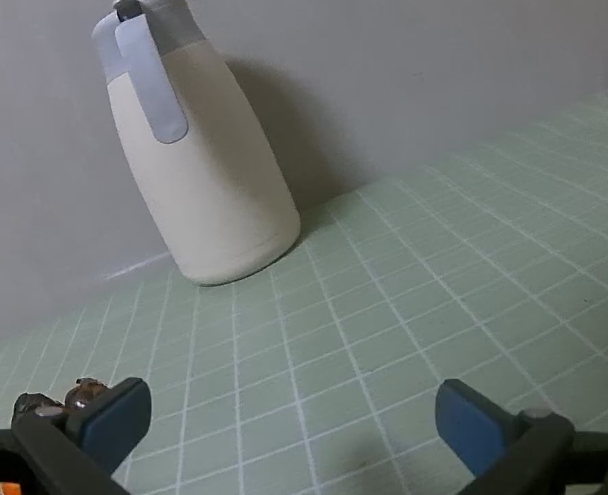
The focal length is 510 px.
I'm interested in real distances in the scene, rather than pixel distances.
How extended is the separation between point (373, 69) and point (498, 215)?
0.790 ft

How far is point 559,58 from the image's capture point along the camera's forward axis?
544 millimetres

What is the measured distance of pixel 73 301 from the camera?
0.586m

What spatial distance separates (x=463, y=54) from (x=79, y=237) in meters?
0.491

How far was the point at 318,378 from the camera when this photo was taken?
28.7 centimetres

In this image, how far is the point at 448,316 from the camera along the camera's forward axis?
291 mm

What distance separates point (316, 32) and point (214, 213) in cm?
23.6

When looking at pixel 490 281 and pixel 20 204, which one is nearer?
pixel 490 281

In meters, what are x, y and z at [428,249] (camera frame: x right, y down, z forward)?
(0.093, 0.001, 0.376)

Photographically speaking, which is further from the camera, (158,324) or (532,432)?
(158,324)

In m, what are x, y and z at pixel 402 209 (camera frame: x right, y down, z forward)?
(0.090, -0.035, 0.466)

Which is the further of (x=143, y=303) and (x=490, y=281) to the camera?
(x=143, y=303)

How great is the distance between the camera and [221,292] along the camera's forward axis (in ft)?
1.486

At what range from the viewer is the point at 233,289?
44.6cm

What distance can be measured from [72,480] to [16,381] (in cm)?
46.3

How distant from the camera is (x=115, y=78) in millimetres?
412

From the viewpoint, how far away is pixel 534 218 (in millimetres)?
352

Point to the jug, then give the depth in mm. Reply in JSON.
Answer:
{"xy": [197, 169], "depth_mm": 419}
